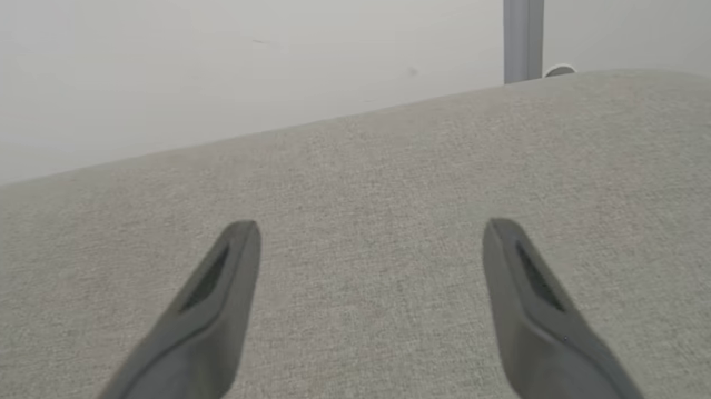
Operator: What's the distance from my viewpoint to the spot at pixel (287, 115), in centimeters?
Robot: 60.1 cm.
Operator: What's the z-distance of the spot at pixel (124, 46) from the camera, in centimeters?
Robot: 53.3 cm.
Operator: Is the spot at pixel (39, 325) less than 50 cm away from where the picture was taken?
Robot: Yes.
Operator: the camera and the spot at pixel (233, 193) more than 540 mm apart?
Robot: No.
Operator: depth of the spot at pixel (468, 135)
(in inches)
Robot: 14.8 in.
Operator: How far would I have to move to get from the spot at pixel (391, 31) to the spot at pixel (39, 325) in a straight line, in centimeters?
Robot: 42.2 cm.
